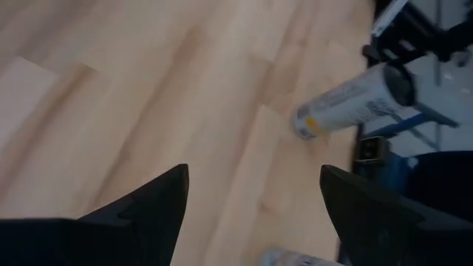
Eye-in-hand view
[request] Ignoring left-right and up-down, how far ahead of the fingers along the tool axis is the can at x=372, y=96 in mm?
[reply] 164mm
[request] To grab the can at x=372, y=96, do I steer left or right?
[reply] right
